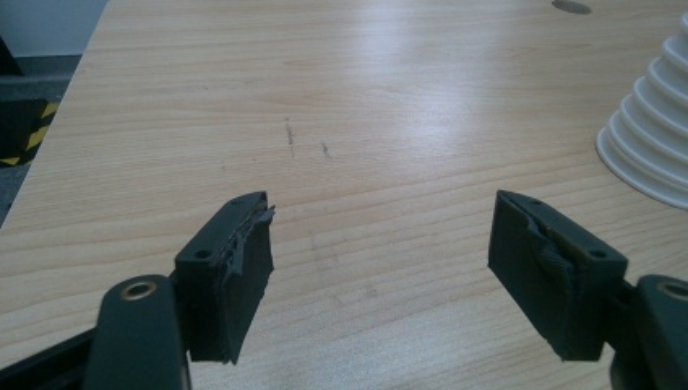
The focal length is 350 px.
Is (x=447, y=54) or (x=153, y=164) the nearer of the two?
(x=153, y=164)

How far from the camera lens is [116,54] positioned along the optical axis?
0.296m

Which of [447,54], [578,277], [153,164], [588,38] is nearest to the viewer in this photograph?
[578,277]

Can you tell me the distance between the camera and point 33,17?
122.4 cm

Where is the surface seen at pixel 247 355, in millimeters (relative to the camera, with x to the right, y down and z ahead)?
(-38, 63, 138)

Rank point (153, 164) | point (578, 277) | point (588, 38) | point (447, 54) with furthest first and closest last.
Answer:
point (588, 38), point (447, 54), point (153, 164), point (578, 277)

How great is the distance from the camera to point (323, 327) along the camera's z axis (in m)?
0.148

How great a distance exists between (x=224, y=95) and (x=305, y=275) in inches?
6.57

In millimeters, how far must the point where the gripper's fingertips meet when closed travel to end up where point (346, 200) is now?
85

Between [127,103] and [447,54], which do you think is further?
[447,54]

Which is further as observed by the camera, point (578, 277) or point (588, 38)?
point (588, 38)

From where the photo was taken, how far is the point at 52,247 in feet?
0.544

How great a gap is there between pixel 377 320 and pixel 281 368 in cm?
4.3

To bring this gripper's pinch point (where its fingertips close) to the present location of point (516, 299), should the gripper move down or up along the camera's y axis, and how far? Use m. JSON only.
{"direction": "down", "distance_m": 0.019}

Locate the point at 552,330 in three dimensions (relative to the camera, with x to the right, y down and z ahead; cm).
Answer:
(4.4, 2.9, 7.5)

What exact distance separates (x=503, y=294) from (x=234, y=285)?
5.29 inches

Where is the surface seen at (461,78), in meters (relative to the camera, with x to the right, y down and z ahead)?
(0.101, -0.101, 0.304)

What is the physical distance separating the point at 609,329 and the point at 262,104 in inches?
9.43

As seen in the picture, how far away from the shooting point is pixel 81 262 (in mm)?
162

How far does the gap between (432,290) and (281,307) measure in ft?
0.226

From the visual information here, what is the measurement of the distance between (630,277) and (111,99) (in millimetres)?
337

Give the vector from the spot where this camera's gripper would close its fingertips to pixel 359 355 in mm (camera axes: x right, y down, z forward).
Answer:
(-4, 57, 27)

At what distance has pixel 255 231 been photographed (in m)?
0.087

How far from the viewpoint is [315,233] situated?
181mm

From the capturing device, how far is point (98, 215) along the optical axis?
18.0 centimetres

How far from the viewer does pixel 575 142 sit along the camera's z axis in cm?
25.1

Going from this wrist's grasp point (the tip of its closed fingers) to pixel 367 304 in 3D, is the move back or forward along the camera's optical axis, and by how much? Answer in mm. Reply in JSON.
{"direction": "forward", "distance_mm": 42}
